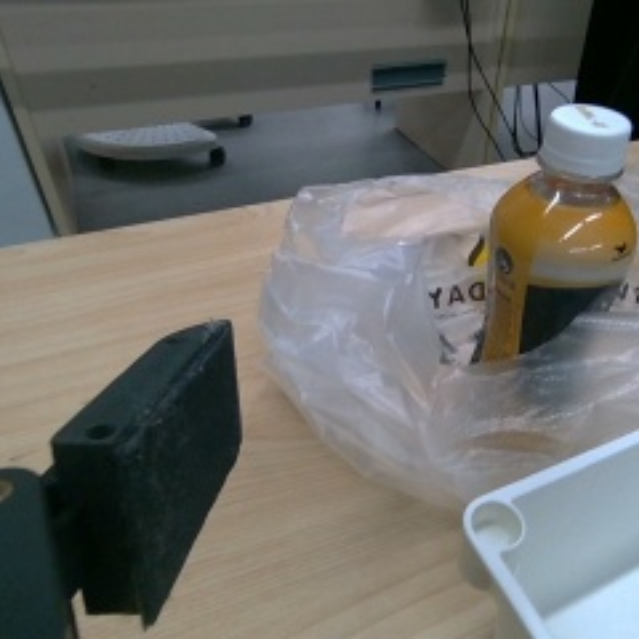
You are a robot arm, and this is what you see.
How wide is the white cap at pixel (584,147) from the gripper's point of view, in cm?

About 2.8 cm

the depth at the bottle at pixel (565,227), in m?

About 0.212 m

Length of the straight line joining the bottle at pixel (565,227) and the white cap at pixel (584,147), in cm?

About 2.9 cm

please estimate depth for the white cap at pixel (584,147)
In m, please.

About 0.201 m

